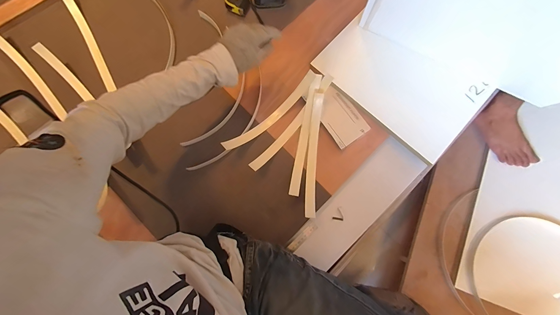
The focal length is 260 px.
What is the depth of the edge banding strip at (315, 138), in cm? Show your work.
Edges: (324, 76), (306, 216)
Physical size ≈ 34.3 cm
Apparent size = √((324 - 306)² + (216 - 76)²) = 141 px
Distance = focal length × physical size / apparent size = 260 × 34.3 / 141 = 63.2 cm
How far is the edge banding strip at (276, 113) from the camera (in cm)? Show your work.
Edges: (226, 149), (317, 75)
Physical size ≈ 28.8 cm
Apparent size = √((317 - 226)² + (149 - 75)²) = 117 px
Distance = focal length × physical size / apparent size = 260 × 28.8 / 117 = 64.0 cm
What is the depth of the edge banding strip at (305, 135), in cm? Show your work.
Edges: (316, 74), (292, 195)
Physical size ≈ 29.7 cm
Apparent size = √((316 - 292)² + (195 - 74)²) = 123 px
Distance = focal length × physical size / apparent size = 260 × 29.7 / 123 = 62.8 cm
